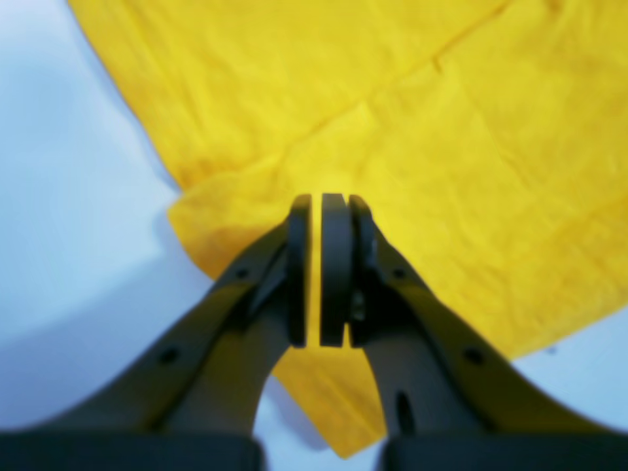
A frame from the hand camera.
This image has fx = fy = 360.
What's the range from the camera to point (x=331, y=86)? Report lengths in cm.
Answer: around 14.9 cm
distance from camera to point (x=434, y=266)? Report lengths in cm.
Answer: around 14.8 cm
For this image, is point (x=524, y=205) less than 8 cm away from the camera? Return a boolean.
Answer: false
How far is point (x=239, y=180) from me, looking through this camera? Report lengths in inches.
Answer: around 6.0 in
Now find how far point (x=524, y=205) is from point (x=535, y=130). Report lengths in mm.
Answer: around 31 mm
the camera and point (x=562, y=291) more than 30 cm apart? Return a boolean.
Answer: false
